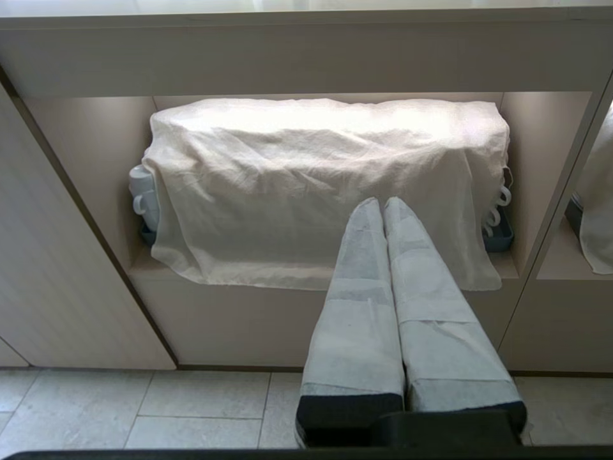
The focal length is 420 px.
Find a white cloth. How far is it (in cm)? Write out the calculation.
Pixel: (320, 185)
Edge pixels: (157, 193), (499, 195)
Apparent size = √((499 - 157)² + (195 - 193)²) = 342 px
Physical size ≈ 67.7 cm
Depth = focal length × physical size / apparent size = 420 × 67.7 / 342 = 83.1 cm
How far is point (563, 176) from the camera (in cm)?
66.0
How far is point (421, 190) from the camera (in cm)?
79.7
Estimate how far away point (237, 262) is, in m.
0.87
